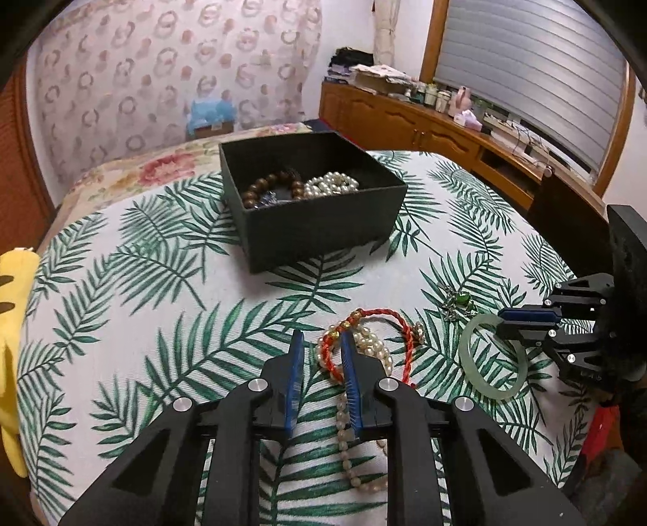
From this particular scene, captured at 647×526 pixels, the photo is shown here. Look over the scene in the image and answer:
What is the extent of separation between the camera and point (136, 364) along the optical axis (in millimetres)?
118

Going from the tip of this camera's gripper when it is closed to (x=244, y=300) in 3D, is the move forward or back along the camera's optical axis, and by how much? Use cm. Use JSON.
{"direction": "forward", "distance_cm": 3.1}

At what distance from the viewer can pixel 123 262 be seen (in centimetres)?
16.6

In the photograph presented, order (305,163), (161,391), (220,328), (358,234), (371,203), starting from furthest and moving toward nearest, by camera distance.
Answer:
(305,163)
(358,234)
(371,203)
(220,328)
(161,391)

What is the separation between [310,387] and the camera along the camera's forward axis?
0.426ft

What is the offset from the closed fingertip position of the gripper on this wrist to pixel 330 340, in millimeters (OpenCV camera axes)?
(4, 4, 12)

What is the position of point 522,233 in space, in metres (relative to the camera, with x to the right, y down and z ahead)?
(0.296, -0.062, 0.279)

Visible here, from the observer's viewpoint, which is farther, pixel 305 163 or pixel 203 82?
pixel 203 82

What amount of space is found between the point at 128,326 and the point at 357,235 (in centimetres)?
18.8

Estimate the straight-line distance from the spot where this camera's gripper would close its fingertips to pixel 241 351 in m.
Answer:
0.050

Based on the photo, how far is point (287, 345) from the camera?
0.145 meters

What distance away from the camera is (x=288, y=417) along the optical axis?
0.067 metres

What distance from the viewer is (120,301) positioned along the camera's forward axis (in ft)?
0.468

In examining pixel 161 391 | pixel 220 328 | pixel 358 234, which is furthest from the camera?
pixel 358 234

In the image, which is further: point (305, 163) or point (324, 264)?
point (305, 163)

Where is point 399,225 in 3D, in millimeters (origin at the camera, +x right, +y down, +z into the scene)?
(76, -50, 236)

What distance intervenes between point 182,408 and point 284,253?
128mm

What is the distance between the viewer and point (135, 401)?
0.103 meters

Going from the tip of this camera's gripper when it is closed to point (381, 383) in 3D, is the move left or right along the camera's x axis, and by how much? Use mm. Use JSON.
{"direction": "right", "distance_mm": 20}

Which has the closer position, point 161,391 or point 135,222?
point 161,391

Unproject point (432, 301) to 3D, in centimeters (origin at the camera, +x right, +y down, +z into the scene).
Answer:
(8.4, 2.0, 17.9)

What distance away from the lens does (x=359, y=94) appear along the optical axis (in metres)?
1.471

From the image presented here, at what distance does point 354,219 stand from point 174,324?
148 mm

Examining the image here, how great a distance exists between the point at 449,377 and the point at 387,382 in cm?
9.2

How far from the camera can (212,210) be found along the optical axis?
0.220m

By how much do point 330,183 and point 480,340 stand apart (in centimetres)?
19.7

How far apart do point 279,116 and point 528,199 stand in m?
1.891
